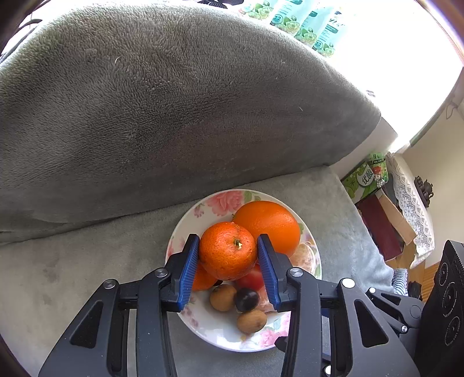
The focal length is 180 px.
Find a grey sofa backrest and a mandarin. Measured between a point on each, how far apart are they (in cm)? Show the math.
Grey sofa backrest: at (162, 101), depth: about 8.1 cm
Mandarin: at (228, 250), depth: about 10.0 cm
Offset in the image plane: about 8.9 cm
Depth offset = 10.0 - 8.1 = 1.9 cm
Distance = sqrt(offset in the image plane^2 + depth offset^2) = sqrt(8.9^2 + 1.9^2) = 9.1 cm
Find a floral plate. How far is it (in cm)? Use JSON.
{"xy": [186, 223], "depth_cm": 16.9}
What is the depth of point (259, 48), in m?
0.083
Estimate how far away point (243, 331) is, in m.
0.130
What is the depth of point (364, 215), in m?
0.614
